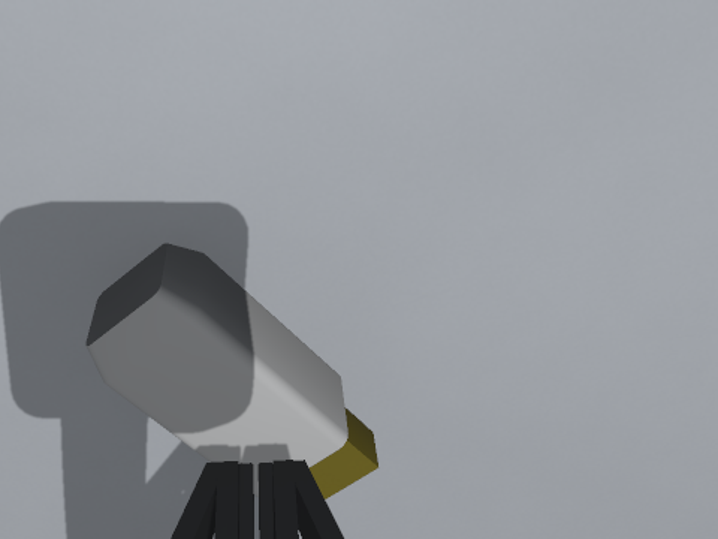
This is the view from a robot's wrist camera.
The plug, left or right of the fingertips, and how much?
Left 0.004 m
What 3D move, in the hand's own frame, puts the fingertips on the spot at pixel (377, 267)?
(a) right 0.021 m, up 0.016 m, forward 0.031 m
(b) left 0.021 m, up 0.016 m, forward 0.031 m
a
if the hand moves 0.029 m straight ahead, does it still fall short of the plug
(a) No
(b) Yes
a
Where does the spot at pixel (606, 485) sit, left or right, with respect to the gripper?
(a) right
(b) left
a
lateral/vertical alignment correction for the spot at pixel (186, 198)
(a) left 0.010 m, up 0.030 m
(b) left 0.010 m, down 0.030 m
a
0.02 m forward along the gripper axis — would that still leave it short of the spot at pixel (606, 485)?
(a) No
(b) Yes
b
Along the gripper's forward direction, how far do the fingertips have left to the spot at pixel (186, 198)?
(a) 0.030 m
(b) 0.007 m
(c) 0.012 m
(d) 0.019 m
a
